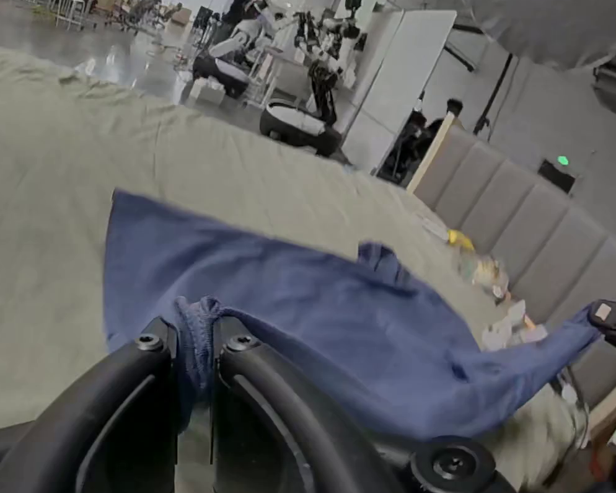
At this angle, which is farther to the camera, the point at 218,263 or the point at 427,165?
the point at 427,165

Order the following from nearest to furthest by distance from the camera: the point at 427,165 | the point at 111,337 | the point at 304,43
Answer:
1. the point at 111,337
2. the point at 427,165
3. the point at 304,43

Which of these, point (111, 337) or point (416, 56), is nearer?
point (111, 337)

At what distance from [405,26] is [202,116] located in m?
3.132

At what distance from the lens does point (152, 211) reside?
0.446 m

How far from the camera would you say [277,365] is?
0.085m

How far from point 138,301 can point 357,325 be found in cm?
30.0

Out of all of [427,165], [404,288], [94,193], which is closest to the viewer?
[94,193]

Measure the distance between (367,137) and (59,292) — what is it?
11.348 feet

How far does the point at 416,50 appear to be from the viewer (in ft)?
9.569

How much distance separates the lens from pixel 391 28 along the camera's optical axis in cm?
337.8

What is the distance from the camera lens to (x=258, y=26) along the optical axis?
347.4 centimetres

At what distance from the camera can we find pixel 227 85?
11.960 feet

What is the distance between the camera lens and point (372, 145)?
3.302 m

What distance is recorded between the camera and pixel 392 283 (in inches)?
25.47

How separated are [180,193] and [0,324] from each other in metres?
0.375

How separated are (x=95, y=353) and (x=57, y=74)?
0.830 metres

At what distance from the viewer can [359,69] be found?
151.66 inches

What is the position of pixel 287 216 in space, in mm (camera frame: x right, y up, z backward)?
(-41, 59, -699)

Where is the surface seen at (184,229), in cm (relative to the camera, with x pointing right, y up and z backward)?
(-16.6, 2.0, -46.0)

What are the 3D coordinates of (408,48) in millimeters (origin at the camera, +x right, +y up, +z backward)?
(1092, 1814, -3046)

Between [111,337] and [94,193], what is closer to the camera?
[111,337]

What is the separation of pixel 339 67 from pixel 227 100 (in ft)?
5.078
